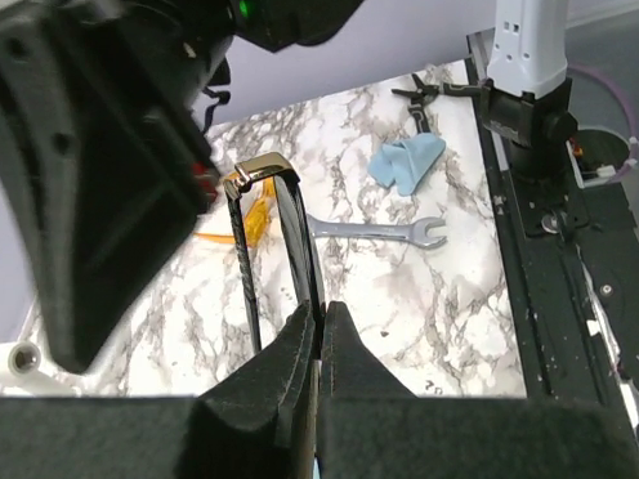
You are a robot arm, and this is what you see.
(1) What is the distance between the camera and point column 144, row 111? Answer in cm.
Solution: Around 20.5 cm.
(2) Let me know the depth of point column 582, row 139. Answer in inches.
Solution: Looks like 24.1 in.
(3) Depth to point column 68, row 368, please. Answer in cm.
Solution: The camera is 18.8 cm from point column 68, row 368.
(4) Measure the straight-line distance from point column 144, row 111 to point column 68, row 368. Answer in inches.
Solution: Approximately 4.0 in.
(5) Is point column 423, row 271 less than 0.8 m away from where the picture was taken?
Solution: yes
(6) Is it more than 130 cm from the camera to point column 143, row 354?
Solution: no
